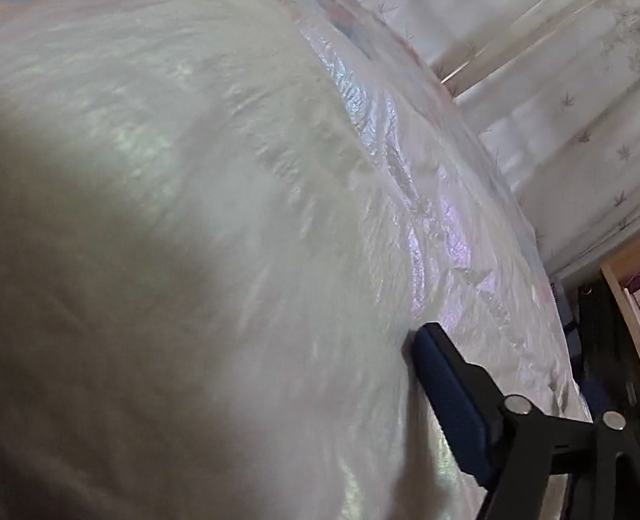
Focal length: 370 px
> Distance of point [560, 285] from the lens?
about 1.253 m
> does point [576, 41] exceed 0.54 m in distance from the camera
Write 1 for yes and 0 for no.
1
> Let me know the depth of point [593, 279].
about 1.135 m
> Report the point-to-point distance between point [413, 72] and point [560, 285].
about 1.042 m
> Would you say point [577, 221] lies more than 1.6 m from where the camera is? Write 1 for yes and 0 for no.
0
